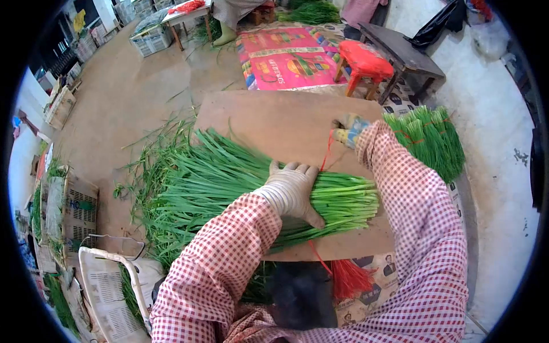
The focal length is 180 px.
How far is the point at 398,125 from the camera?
30.67 inches

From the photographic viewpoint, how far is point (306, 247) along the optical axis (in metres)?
0.365

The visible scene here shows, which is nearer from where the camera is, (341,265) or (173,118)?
(341,265)

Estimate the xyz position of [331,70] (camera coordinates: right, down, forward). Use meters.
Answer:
(0.410, -0.713, 1.109)

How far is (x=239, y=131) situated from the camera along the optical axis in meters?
0.469

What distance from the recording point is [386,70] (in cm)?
72.5

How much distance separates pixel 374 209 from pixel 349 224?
6.4 centimetres

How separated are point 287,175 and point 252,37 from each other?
1561 millimetres

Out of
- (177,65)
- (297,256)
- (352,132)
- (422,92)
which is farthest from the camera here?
(177,65)

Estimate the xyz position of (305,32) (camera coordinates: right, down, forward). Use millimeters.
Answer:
(280, -1293, 1300)

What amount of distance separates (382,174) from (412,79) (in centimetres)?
146.7

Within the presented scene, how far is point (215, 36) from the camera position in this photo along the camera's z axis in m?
1.313

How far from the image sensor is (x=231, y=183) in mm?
373

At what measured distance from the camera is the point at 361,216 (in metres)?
0.327

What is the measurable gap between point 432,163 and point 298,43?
135.1 centimetres

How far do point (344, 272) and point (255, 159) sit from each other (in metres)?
0.638

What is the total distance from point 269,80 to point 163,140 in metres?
0.782

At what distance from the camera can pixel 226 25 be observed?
113.5 centimetres

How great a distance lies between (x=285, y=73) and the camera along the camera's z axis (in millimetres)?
1084

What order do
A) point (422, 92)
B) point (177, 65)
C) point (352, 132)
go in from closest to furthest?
point (352, 132), point (422, 92), point (177, 65)

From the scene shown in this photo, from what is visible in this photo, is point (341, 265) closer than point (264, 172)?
No

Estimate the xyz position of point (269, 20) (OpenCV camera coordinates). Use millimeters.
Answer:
(-71, -1627, 1433)
